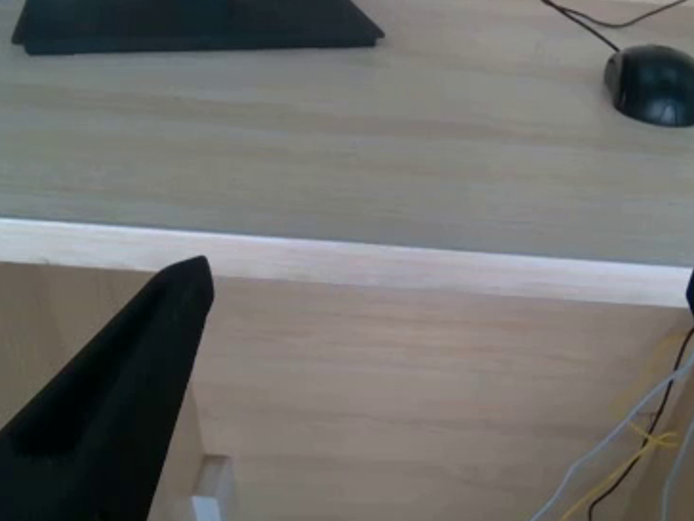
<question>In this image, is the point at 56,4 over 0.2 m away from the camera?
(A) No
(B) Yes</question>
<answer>(B) Yes</answer>
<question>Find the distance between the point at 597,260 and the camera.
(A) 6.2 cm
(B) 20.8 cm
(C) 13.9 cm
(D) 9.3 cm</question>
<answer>(B) 20.8 cm</answer>
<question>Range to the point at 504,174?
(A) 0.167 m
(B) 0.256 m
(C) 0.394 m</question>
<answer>(B) 0.256 m</answer>
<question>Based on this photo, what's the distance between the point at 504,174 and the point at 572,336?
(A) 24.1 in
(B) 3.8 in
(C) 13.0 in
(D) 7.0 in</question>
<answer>(A) 24.1 in</answer>
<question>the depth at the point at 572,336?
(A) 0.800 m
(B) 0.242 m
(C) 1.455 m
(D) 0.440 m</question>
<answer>(A) 0.800 m</answer>
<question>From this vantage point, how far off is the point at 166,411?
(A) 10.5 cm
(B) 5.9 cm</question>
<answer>(A) 10.5 cm</answer>
